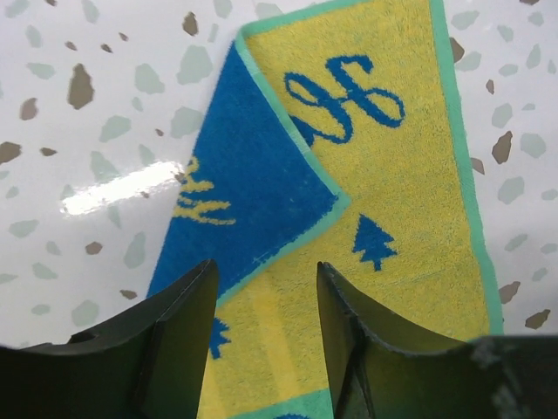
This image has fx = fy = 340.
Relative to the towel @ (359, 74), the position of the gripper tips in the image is lower.
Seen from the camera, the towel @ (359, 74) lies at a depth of 20 cm.
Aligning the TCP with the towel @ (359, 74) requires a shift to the right.
